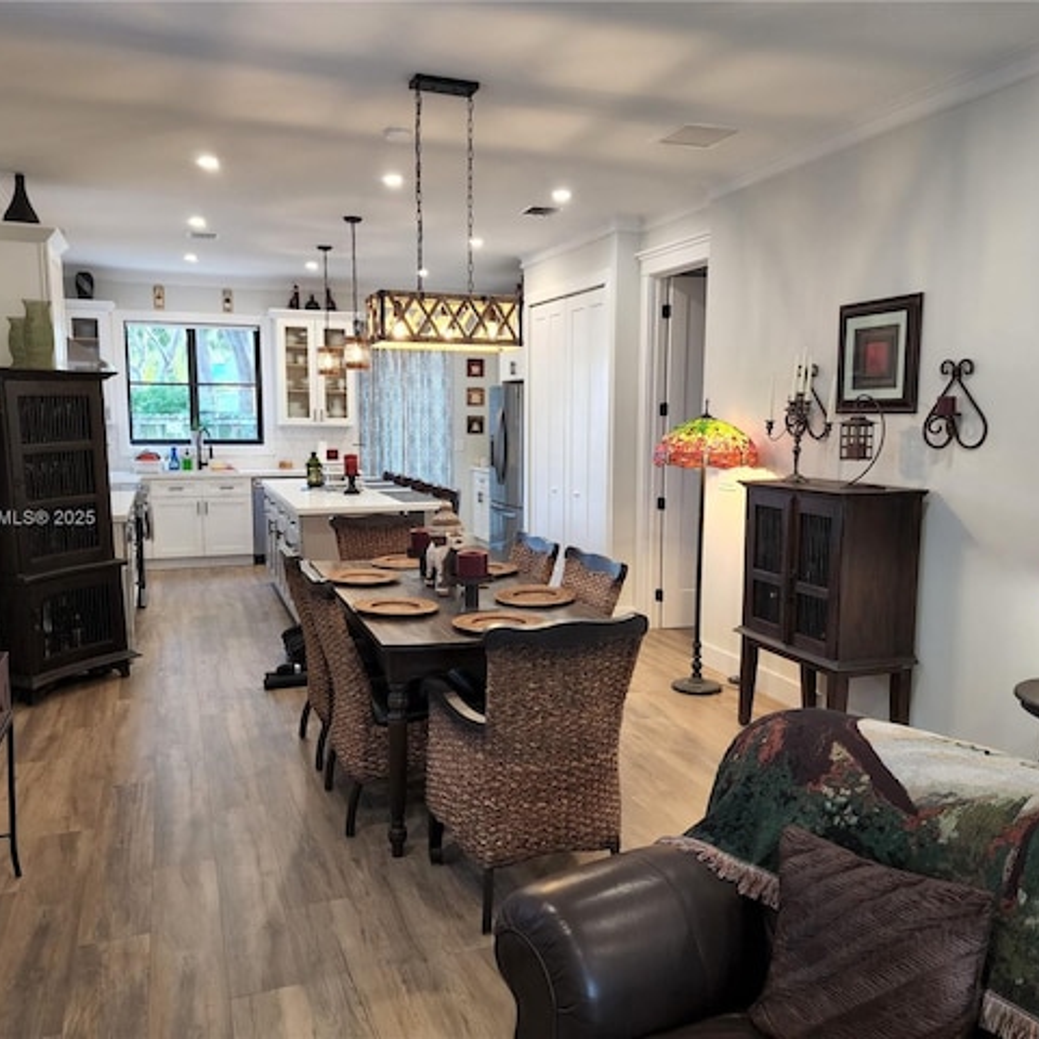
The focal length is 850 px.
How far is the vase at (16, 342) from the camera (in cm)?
440.6
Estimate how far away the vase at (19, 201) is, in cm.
467.2
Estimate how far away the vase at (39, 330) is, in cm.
443.4
